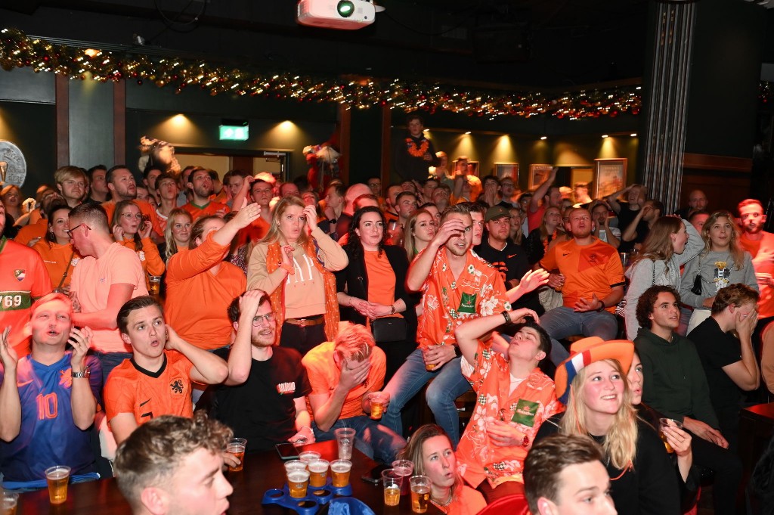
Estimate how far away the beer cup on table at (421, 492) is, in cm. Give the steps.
Edge pixels: (419, 475), (421, 513)
Actual size: about 14.4 cm
Apparent size = sqrt((421 - 419)^2 + (513 - 475)^2) = 38 px
Focal length: about 710 px
Distance = focal length * actual size / apparent size = 710 * 14.4 / 38 = 269.1 cm
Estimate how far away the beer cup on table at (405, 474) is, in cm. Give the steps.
Edge pixels: (397, 459), (408, 493)
Actual size: about 14.2 cm
Apparent size = sqrt((408 - 397)^2 + (493 - 459)^2) = 36 px
Distance = focal length * actual size / apparent size = 710 * 14.2 / 36 = 280.1 cm
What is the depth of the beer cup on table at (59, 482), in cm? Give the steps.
Edge pixels: (57, 465), (57, 504)
Actual size: about 13.9 cm
Apparent size = 504 - 465 = 39 px
Distance = focal length * actual size / apparent size = 710 * 13.9 / 39 = 253.1 cm
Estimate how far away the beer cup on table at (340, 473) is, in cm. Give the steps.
Edge pixels: (340, 459), (340, 487)
Actual size: about 10.9 cm
Apparent size = 487 - 459 = 28 px
Distance = focal length * actual size / apparent size = 710 * 10.9 / 28 = 276.4 cm
